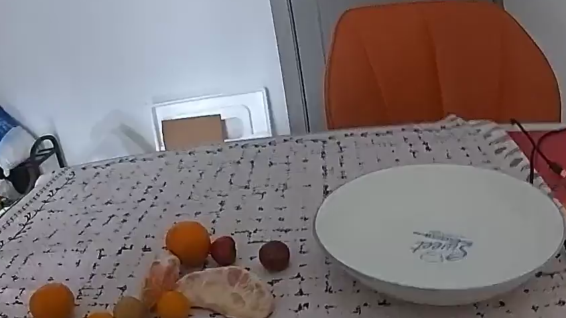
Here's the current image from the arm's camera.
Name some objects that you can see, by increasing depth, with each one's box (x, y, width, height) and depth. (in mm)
1. peeled citrus segment: [141, 252, 39, 57], 397 mm
2. white round plate: [314, 164, 250, 141], 406 mm
3. small brown fruit: [259, 241, 31, 31], 410 mm
4. orange fruit: [165, 220, 46, 47], 431 mm
5. small brown fruit: [210, 236, 26, 30], 435 mm
6. orange chair: [324, 1, 237, 128], 877 mm
7. brown cardboard box: [161, 114, 65, 37], 1978 mm

